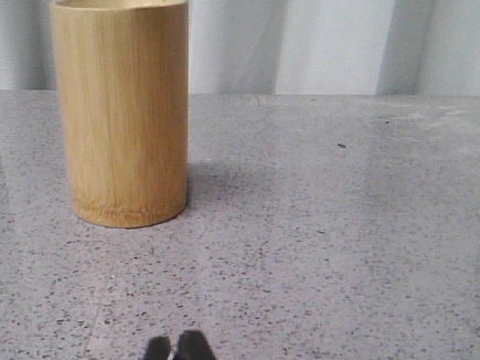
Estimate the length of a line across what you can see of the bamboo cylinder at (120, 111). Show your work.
Physical size: about 7.7 cm
Edge pixels: (61, 111), (188, 111)
Size in the image = 188 - 61 = 127 px
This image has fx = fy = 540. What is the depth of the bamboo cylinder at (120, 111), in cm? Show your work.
Depth = focal length * physical size / size in the image = 540 * 7.7 / 127 = 32.7 cm
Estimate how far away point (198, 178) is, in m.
0.417
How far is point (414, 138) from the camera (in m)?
0.501
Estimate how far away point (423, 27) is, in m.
0.639
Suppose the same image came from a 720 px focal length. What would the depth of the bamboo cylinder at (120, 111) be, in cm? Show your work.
Depth = focal length * physical size / size in the image = 720 * 7.7 / 127 = 43.7 cm
